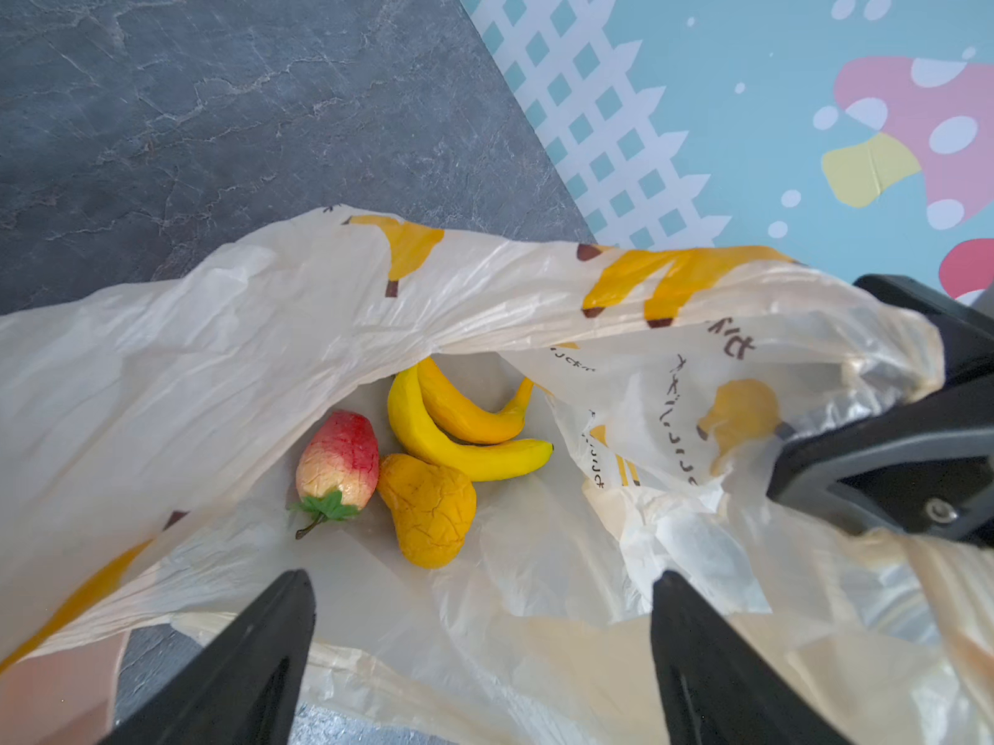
Suppose someone pokes the plastic bag located at column 343, row 303 so it slides left in the picture; does it go toward the centre or away from the centre of the frame?
Away from the centre.

Asked which side of the banana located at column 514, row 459 the strawberry located at column 340, row 459 is on, which answer would be the truth, left or right?
Left.

Would packing the strawberry located at column 340, row 459 away shrink the tally of items right of the gripper in the camera's view?
No.

